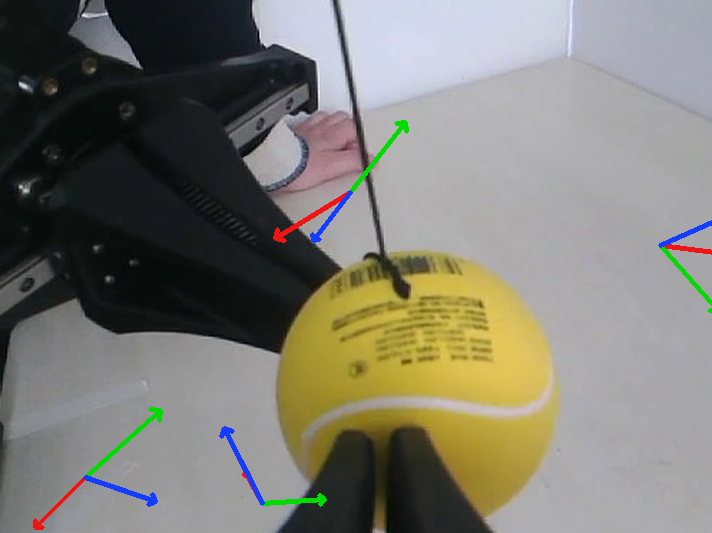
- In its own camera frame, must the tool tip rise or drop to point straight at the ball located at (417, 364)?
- Go up.
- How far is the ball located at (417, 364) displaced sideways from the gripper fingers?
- 6 millimetres to the right.
